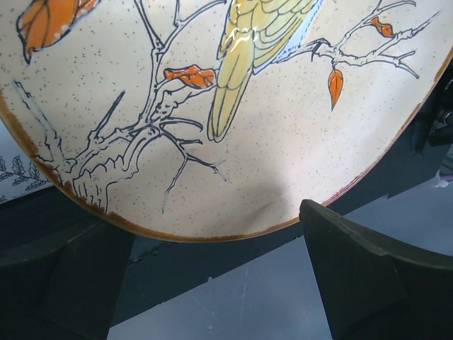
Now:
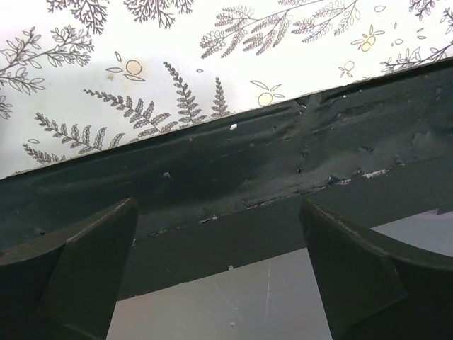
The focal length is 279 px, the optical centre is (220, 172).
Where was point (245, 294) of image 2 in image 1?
[222, 299]
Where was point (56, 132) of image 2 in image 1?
out of view
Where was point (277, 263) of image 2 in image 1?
[254, 265]
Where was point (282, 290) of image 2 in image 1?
[257, 287]
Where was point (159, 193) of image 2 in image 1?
hidden
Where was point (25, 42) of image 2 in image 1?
out of view
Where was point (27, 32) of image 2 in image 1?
out of view
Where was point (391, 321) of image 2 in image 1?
on the gripper
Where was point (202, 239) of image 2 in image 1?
[180, 258]
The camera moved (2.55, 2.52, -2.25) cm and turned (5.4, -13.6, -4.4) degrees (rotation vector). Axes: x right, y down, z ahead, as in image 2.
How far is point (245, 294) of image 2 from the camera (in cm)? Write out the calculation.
Match in image 1: (222, 299)
Lens distortion: small
Without the rotation = (222, 299) rotated by (-5.4, 13.6, 4.4) degrees = (280, 339)
Parallax in y = 339 - 294 = 45 px
Pixels from centre = 339 - 172 = 167 px
Depth = (focal length * move down - pixels from centre * move ahead) / parallax = (279 * 2.52 - 167 * (-2.25)) / 45 = (703.08 - (-375.75)) / 45 = 1078.83 / 45 = 24.0 cm
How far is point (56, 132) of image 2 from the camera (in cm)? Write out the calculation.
Match in image 1: out of view, so can't triangulate
Estimated depth ~ 14.8 cm
